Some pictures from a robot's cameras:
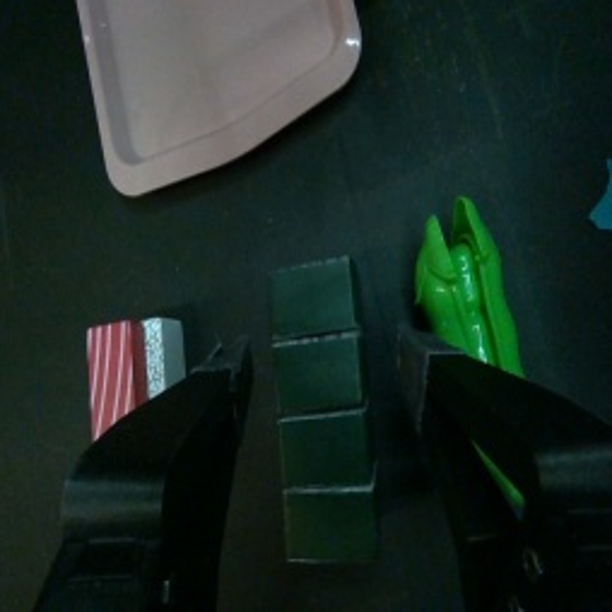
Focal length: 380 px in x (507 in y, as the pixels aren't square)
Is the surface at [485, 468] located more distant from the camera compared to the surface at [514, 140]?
no

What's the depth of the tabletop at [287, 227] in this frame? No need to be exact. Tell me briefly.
Looks like 20 centimetres.

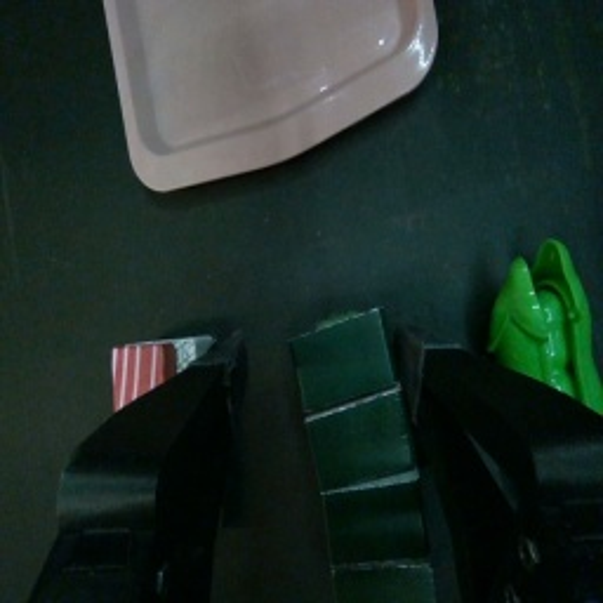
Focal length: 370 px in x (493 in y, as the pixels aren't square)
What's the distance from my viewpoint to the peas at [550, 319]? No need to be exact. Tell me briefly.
The depth is 14 centimetres.

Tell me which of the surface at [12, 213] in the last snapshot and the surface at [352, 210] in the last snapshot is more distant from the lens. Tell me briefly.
That's the surface at [12, 213] in the last snapshot.

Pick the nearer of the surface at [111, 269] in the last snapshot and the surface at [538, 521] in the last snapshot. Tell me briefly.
Looks like the surface at [538, 521] in the last snapshot.

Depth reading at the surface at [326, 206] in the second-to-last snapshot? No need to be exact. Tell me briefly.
It's 20 centimetres away.

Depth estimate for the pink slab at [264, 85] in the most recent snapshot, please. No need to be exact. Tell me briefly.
Roughly 18 centimetres from the viewpoint.

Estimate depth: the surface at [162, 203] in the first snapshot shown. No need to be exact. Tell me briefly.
22 centimetres.

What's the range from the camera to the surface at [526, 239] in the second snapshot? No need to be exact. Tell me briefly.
That's 16 centimetres.

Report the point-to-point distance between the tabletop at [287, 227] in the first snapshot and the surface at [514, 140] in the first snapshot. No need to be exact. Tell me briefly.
Roughly 12 centimetres in a straight line.

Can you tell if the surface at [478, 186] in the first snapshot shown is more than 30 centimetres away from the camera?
no

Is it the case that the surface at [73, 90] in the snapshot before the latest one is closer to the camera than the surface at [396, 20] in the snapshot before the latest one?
no

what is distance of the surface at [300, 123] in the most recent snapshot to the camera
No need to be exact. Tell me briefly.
Its depth is about 17 centimetres.

